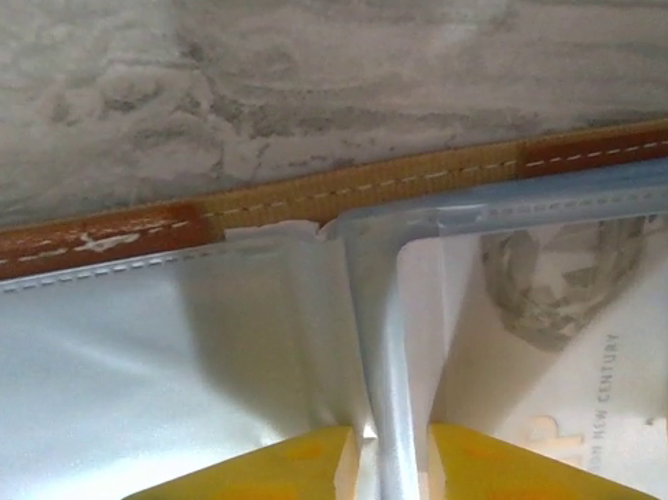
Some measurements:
the point at column 33, row 373 distance from lens (mm) ... 79
depth to the point at column 491, row 353 (mm) ... 84
camera range to the point at column 243, row 74 (mm) ... 67
the point at column 312, row 441 depth value (mm) ... 81
measured distance the point at column 209, row 15 to the point at column 115, row 160 (mm) ... 21
